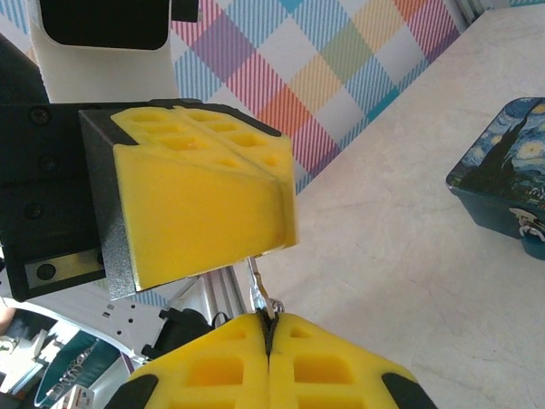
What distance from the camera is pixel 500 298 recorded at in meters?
0.350

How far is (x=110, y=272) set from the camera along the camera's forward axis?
105 mm

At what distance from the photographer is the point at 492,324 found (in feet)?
1.117

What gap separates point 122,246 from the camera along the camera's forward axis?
0.280 feet

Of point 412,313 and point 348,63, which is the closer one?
point 412,313

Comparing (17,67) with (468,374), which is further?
(468,374)

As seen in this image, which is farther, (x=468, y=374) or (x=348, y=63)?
(x=348, y=63)

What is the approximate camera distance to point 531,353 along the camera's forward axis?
307 mm

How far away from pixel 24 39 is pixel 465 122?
0.695 meters

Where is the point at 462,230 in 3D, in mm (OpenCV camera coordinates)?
(223, 31, 424)

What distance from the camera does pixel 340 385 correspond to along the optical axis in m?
0.061

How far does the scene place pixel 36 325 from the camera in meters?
1.216

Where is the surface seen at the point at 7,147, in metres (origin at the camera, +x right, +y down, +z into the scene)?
(-0.080, -0.017, 0.105)

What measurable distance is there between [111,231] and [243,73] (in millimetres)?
626

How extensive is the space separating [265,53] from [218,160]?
2.108ft

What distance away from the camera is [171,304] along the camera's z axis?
798 mm

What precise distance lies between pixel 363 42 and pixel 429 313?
54.4 cm
